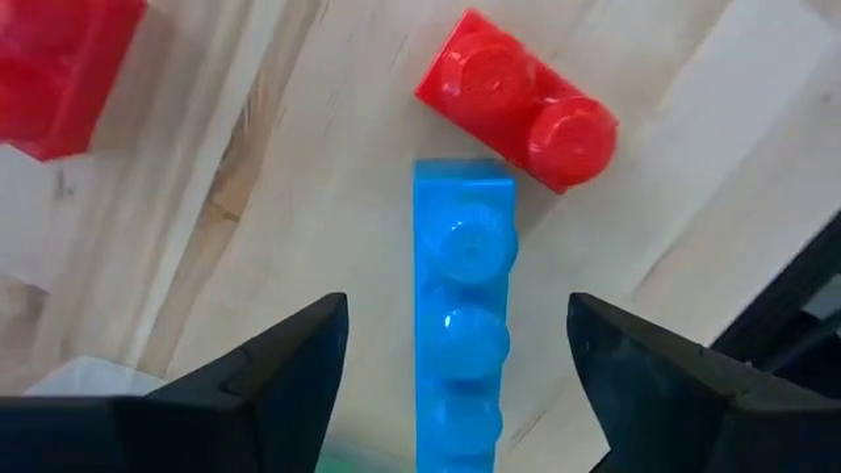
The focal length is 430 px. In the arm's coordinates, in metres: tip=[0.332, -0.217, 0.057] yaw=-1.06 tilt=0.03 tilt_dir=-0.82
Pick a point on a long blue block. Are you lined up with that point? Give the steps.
Long blue block: at (463, 309)
Where the gripper would land: (456, 286)
Error right in the image ~ 0.002 m
Error up in the image ~ -0.007 m
Image right, in the arm's axes = (cos(yaw), sin(yaw)) = (cos(-1.06), sin(-1.06)) = (0.489, -0.872)
Image up, in the arm's axes = (-sin(yaw), cos(yaw)) = (0.872, 0.489)
Move = error right * image right + error up * image up = 0.002 * (0.489, -0.872) + (-0.007) * (0.872, 0.489) = (-0.005, -0.005) m
Goal = tip + move = (0.332, -0.217) + (-0.005, -0.005) = (0.327, -0.222) m
Distance to move = sqrt((-0.005)**2 + (-0.005)**2) = 0.007 m
Lined up (within 0.02 m)? 0.007 < 0.02, so yes
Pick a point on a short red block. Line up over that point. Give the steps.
Short red block: at (522, 100)
Where the gripper would land: (456, 286)
Error right in the image ~ 0.019 m
Error up in the image ~ 0.051 m
Image right, in the arm's axes = (cos(yaw), sin(yaw)) = (cos(-1.06), sin(-1.06)) = (0.489, -0.872)
Image up, in the arm's axes = (-sin(yaw), cos(yaw)) = (0.872, 0.489)
Move = error right * image right + error up * image up = 0.019 * (0.489, -0.872) + 0.051 * (0.872, 0.489) = (0.054, 0.008) m
Goal = tip + move = (0.332, -0.217) + (0.054, 0.008) = (0.386, -0.209) m
Distance to move = sqrt(0.054**2 + 0.008**2) = 0.055 m
Lined up already (within 0.02 m)? 0.055 >= 0.02, so no
